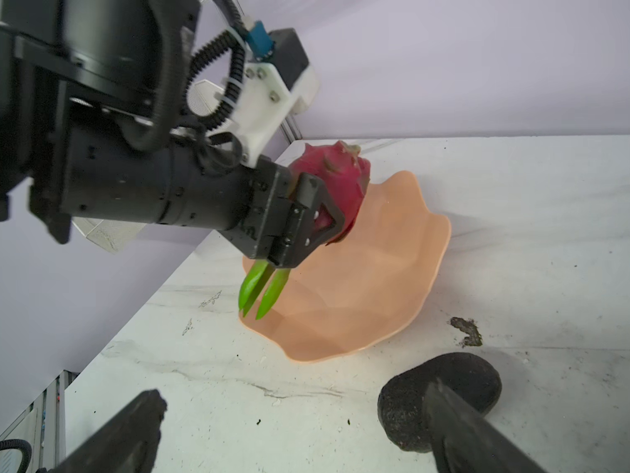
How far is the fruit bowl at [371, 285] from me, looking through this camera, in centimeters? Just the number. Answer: 34
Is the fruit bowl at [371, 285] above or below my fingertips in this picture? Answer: above
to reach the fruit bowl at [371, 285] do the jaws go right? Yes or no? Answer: yes
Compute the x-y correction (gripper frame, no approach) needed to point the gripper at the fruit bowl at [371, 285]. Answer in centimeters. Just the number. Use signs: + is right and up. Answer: (10, -11)
